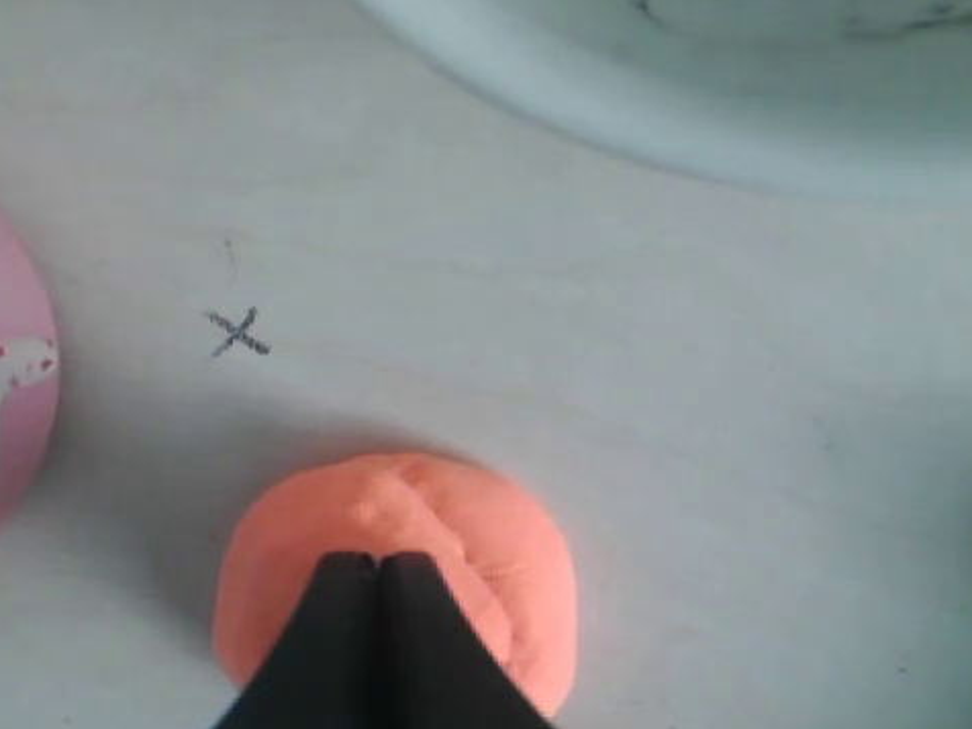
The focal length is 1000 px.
the bowl at pixel column 817, row 45 lateral side vs the fingertips - right
remaining stroke from the fingertips to the bowl at pixel column 817, row 45 - 0.5 inches
